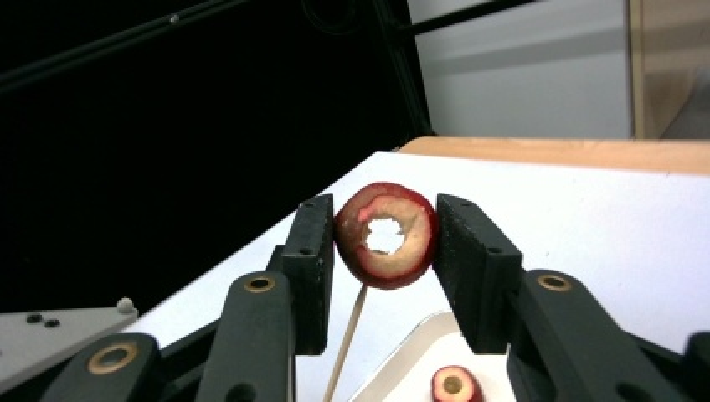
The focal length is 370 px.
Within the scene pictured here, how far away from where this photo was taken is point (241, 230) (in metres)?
1.32

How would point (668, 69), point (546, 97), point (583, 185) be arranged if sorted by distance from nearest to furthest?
1. point (583, 185)
2. point (668, 69)
3. point (546, 97)

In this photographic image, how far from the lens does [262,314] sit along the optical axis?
0.198 feet

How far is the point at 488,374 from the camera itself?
23.0cm

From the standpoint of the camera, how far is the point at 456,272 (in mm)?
84

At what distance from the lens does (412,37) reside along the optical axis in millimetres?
1409

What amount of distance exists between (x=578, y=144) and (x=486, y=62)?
47.11 inches

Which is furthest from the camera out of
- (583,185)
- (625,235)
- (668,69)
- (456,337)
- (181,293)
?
(668,69)

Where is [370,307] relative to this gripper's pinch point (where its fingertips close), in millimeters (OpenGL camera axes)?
(6, -89, -214)

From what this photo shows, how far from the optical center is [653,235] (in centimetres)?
27.4

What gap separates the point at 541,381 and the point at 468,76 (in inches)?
66.97

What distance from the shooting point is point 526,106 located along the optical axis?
1.49 m

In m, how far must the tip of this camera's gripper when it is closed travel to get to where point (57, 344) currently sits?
0.12

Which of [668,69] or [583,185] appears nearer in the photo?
[583,185]

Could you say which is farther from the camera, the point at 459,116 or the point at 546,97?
the point at 459,116

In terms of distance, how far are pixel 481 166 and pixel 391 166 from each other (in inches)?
5.86

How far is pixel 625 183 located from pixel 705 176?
0.05 meters

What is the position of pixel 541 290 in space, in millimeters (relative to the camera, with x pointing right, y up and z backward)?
(33, -16, -64)

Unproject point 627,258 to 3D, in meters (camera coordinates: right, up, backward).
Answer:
(0.201, -0.043, -0.266)

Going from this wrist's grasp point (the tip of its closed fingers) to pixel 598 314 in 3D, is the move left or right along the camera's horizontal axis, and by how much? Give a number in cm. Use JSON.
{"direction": "right", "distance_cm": 3.1}

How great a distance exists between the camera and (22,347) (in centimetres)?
11.8

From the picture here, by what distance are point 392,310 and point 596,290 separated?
15.3 centimetres

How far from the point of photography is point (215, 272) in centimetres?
48.4

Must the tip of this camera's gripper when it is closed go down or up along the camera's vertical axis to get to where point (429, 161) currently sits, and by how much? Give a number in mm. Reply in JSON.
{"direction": "up", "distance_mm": 63}

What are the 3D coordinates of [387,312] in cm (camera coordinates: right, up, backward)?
(2.9, -9.6, -31.3)

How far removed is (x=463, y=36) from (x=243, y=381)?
169.9 centimetres
